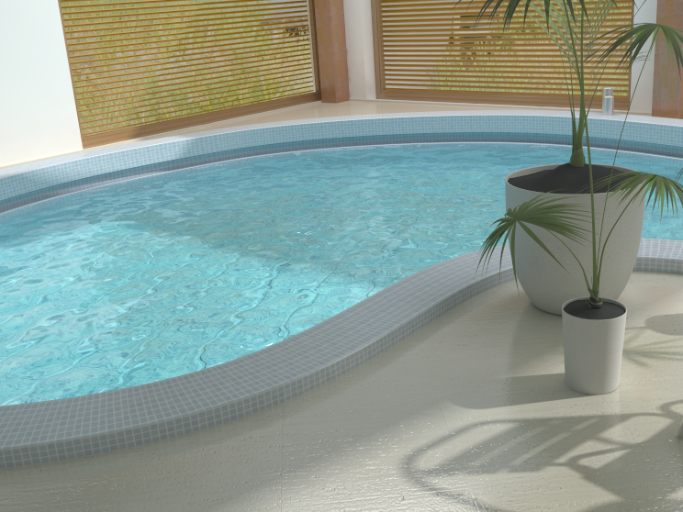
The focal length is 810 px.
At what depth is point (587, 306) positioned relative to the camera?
3.18 meters

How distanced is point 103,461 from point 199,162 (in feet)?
22.5

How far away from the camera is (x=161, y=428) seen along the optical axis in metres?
3.08

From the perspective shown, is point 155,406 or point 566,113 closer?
point 155,406

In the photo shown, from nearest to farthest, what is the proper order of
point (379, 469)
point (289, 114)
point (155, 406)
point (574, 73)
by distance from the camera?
point (379, 469)
point (155, 406)
point (574, 73)
point (289, 114)

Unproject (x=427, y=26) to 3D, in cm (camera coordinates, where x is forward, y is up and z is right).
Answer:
(1150, 325, 122)

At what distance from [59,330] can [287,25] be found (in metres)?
12.8

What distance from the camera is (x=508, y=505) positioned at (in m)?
2.56

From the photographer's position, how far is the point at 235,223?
6963mm

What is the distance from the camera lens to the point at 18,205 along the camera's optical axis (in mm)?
8139

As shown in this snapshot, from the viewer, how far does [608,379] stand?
3161 mm

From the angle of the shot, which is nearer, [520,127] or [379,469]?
[379,469]

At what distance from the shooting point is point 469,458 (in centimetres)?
282

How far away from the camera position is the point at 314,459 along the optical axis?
289 cm

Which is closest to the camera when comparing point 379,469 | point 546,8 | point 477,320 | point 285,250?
point 546,8

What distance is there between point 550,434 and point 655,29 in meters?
1.49

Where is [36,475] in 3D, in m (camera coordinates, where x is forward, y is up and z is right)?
(2.92, -0.78, -1.09)

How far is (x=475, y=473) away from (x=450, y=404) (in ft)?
1.61

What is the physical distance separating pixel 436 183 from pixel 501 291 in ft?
12.0

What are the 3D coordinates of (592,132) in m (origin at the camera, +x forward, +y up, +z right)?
(8.87, 1.35, 2.75)

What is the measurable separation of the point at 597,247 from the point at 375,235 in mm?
2815

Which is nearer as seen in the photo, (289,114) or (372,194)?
(372,194)

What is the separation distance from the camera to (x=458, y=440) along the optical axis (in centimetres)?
294
